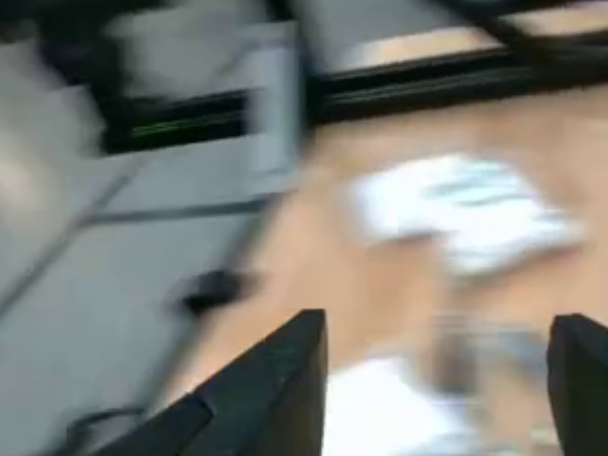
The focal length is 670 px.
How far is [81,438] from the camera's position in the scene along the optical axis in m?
0.370

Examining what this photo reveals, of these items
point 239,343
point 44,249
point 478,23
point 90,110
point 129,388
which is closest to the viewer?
point 239,343

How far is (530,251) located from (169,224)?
1.981 metres

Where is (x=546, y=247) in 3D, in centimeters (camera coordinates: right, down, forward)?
(14.9, 1.2, 39.9)

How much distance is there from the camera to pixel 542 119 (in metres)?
0.526

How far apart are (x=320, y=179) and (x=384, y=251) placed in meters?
0.130

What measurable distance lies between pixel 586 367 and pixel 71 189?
2876 mm

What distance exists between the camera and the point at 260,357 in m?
0.087

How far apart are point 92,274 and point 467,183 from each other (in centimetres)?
193.9

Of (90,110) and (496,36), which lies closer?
(496,36)

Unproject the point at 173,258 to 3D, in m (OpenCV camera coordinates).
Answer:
(-0.397, 0.092, 2.120)

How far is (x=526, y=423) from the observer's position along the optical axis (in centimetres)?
31.3

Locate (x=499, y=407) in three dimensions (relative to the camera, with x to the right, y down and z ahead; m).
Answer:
(0.097, 0.089, 0.326)

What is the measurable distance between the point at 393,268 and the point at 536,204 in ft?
0.332

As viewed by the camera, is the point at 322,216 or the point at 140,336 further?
the point at 140,336

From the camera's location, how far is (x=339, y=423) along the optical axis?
12.98 inches

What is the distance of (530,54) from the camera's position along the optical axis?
1.798 feet

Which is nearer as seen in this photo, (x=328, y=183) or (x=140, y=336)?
(x=328, y=183)

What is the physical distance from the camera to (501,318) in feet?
1.223

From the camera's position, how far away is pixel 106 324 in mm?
1970

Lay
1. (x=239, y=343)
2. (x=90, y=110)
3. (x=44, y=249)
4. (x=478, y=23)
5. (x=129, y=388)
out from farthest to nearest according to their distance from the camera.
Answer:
(x=44, y=249), (x=129, y=388), (x=90, y=110), (x=478, y=23), (x=239, y=343)

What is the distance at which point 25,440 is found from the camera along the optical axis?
1.707m
